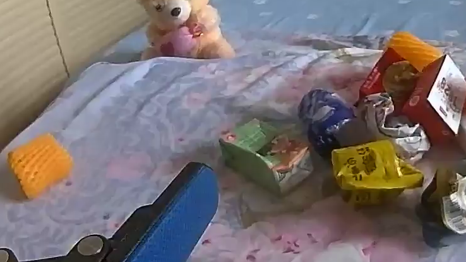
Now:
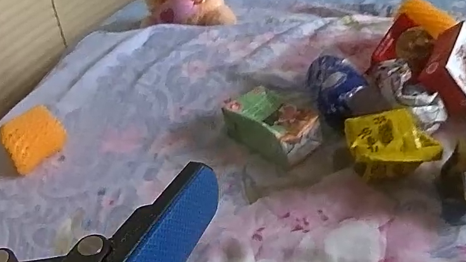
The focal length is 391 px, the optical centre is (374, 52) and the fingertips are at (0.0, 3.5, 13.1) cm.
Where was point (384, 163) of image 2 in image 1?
[368, 190]
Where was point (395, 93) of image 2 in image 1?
[379, 125]
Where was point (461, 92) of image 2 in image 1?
[443, 122]
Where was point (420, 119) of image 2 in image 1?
[404, 148]
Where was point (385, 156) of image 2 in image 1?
[369, 184]
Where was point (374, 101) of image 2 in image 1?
[359, 133]
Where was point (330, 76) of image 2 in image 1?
[320, 110]
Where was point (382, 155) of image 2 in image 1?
[366, 183]
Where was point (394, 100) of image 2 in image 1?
[378, 132]
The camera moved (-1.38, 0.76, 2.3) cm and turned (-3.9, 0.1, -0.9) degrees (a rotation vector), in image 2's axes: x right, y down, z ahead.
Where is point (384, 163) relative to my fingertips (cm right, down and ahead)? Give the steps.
Match in image 1: (368, 190)
Lens distortion: too large to triangulate
Depth ~ 27.6 cm
Right of the camera ~ 0.7 cm
Down from the camera ~ 8.0 cm
From the fingertips = (right, down, depth) - fingertips = (0.7, 8.0, 27.6) - (0.0, 3.5, 13.1) = (0.7, 4.5, 14.5) cm
Between the fingers? no
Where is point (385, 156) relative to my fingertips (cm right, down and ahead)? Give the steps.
Match in image 1: (369, 184)
Lens distortion: too large to triangulate
Depth ~ 26.9 cm
Right of the camera ~ 0.8 cm
Down from the camera ~ 7.3 cm
From the fingertips = (right, down, depth) - fingertips = (0.8, 7.3, 26.9) - (0.0, 3.5, 13.1) = (0.8, 3.8, 13.8) cm
Between the fingers? no
